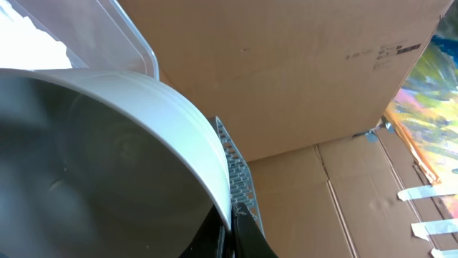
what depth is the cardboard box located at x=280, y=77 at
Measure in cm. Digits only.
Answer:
72.3
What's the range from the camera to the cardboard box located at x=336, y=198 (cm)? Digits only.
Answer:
106.0
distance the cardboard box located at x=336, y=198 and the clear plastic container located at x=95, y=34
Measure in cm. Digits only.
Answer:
110.6
